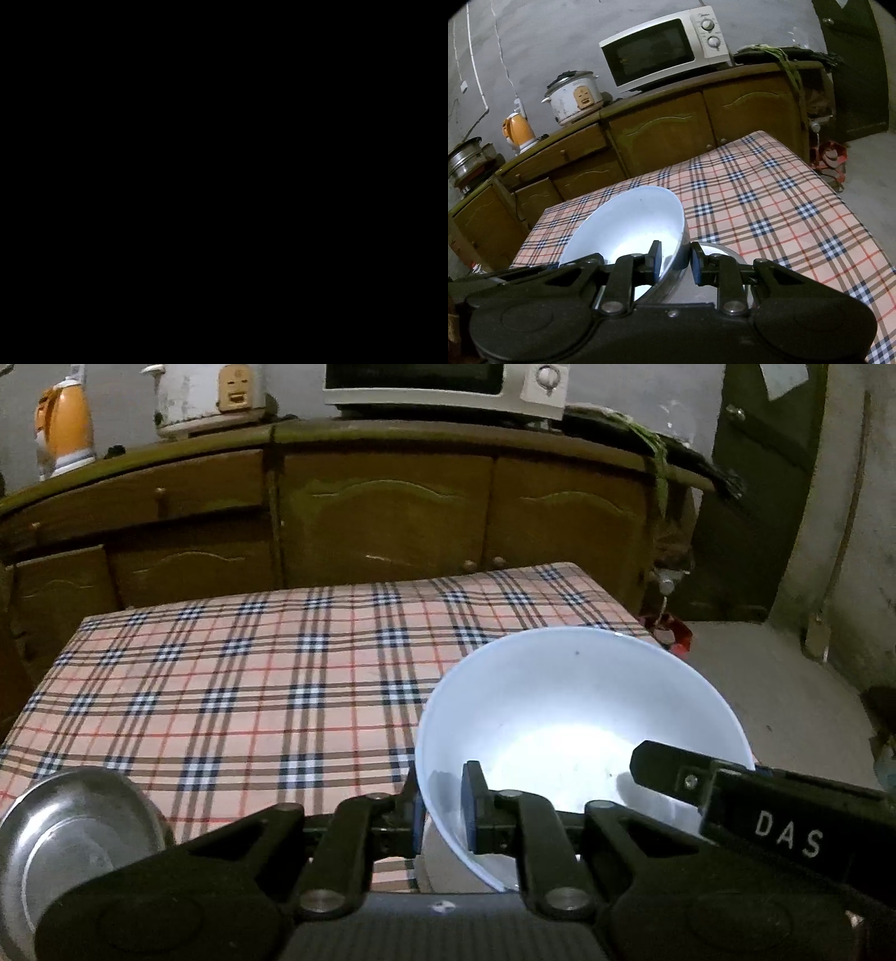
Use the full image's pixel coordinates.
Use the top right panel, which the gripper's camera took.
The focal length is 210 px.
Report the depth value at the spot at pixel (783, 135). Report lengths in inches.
28.1 inches.
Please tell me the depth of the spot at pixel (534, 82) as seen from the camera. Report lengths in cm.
102.5 centimeters.
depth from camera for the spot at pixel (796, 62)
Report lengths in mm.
556 millimeters.
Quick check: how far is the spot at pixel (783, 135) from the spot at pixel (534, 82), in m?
1.509 meters.
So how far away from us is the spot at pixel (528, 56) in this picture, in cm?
91.4 centimeters.
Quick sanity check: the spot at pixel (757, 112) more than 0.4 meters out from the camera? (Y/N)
Y.
